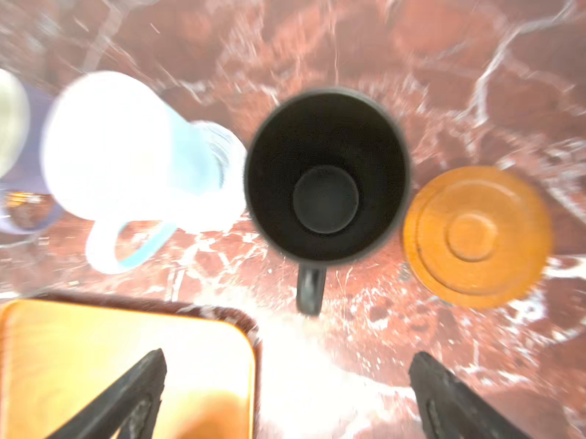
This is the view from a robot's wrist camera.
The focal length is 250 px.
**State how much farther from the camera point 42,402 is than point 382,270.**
3.8 cm

